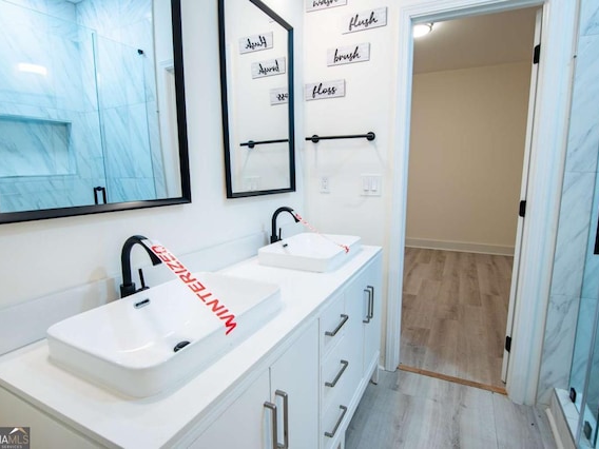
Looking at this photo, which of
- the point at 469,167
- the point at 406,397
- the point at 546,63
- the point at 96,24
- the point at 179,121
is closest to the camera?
the point at 96,24

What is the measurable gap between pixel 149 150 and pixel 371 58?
1350mm

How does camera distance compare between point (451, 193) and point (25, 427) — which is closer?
point (25, 427)

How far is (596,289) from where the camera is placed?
5.12ft

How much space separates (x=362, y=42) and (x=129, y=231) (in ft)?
5.25

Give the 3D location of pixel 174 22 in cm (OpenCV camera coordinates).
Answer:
(-44, -71, 116)

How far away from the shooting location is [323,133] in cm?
206

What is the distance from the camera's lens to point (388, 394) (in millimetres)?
1864

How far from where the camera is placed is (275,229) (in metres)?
1.74

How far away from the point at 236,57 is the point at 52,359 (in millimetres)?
1333

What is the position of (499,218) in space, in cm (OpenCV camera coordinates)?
(271, -8, 445)

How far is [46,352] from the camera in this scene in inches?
31.2

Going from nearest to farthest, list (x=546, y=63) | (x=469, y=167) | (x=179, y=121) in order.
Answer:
(x=179, y=121) → (x=546, y=63) → (x=469, y=167)

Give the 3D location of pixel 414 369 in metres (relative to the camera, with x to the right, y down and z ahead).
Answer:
(0.73, 0.92, 2.08)

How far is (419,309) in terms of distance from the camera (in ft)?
9.59

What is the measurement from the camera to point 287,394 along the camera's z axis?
2.90ft

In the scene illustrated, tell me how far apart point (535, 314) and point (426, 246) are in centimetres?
336

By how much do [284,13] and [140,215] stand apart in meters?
1.42

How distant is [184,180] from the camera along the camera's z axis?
48.8 inches

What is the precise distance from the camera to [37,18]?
85 cm

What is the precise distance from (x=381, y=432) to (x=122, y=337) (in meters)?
1.33

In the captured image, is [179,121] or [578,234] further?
[578,234]

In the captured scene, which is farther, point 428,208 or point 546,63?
point 428,208
